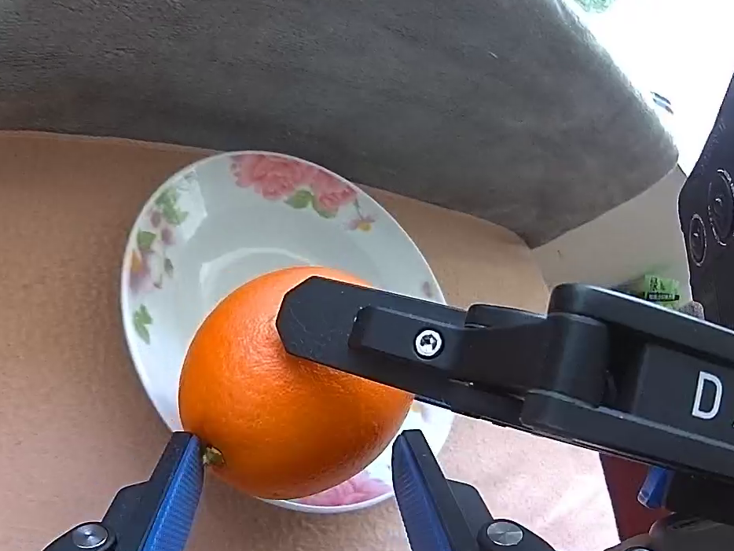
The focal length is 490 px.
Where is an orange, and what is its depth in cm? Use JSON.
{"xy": [285, 424], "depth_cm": 10.9}
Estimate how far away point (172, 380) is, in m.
0.18
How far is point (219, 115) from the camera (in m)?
0.22
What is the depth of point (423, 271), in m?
0.27
